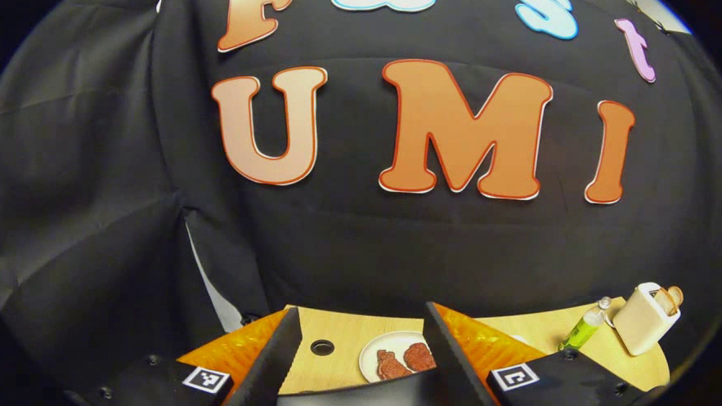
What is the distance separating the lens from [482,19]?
0.39 metres

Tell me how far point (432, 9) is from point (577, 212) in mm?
655

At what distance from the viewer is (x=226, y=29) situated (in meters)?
0.48

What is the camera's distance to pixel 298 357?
0.50m

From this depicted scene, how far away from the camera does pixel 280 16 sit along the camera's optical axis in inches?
17.89

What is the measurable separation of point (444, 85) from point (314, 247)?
546 mm

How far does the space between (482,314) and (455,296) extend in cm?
13.7

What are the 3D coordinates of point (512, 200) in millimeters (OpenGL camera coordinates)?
(346, 6, -527)

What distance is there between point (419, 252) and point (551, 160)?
0.41 m

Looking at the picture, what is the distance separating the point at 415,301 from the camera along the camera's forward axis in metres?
0.67

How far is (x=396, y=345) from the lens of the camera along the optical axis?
527 mm

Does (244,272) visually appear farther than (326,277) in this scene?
Yes

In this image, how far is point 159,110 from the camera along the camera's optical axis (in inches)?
22.47

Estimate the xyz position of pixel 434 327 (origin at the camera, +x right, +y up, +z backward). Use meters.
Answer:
(0.042, -0.080, -0.128)

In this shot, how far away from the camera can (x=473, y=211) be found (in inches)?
21.81

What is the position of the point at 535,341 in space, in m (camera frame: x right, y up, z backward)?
(0.455, -0.409, -0.471)

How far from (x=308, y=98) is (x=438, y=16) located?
0.36 metres

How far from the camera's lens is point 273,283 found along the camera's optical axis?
81.5cm

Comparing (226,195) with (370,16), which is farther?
(226,195)

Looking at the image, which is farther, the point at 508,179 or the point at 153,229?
the point at 153,229

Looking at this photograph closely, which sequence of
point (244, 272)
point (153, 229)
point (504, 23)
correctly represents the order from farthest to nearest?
1. point (244, 272)
2. point (153, 229)
3. point (504, 23)

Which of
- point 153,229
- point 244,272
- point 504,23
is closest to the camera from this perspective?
point 504,23

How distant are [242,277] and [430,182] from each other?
0.74m
